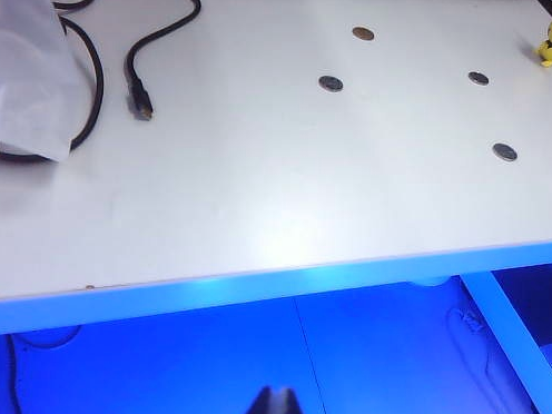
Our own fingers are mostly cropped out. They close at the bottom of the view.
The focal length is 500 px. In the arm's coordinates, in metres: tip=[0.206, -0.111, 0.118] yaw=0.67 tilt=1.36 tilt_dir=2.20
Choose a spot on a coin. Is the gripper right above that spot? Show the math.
Coin: pixel (362, 33)
Spot straight below the gripper: below the picture
Offset right in the picture ≈ 0.055 m
Offset up in the picture ≈ 0.394 m
Picture right, in the arm's axes = (cos(yaw), sin(yaw)) = (cos(0.67), sin(0.67)) = (0.784, 0.621)
Picture up, in the arm's axes = (-sin(yaw), cos(yaw)) = (-0.621, 0.784)
Move = offset right × picture right + offset up × picture up = 0.055 × (0.784, 0.621) + 0.394 × (-0.621, 0.784) = (-0.202, 0.343) m
Target = tip + move = (0.206, -0.111) + (-0.202, 0.343) = (0.004, 0.232) m
Length of the move = √((-0.202)² + 0.343²) = 0.398 m
Lined up (within 0.02 m)? 0.398 ≥ 0.02, so no
